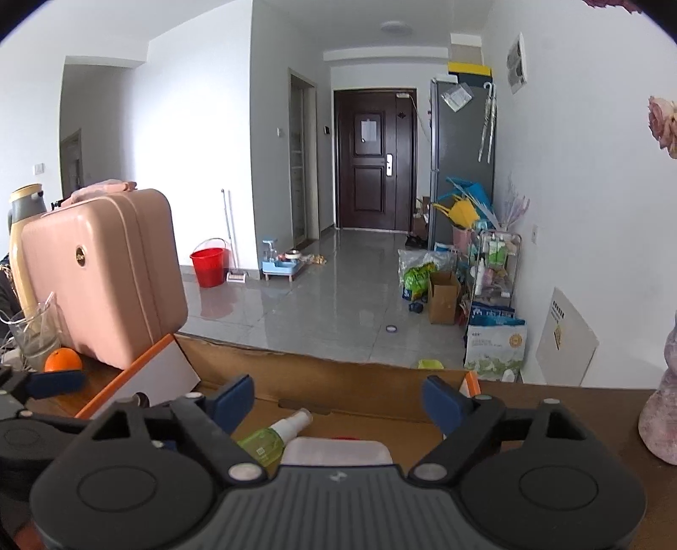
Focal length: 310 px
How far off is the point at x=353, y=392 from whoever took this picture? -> 304 millimeters.
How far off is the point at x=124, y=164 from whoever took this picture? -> 2655 millimeters.
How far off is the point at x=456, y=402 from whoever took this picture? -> 99 millimeters.
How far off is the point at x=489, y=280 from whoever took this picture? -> 1686 millimeters.
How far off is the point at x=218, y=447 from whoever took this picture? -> 63 millimeters.
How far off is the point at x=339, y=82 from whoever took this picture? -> 3672 millimeters.
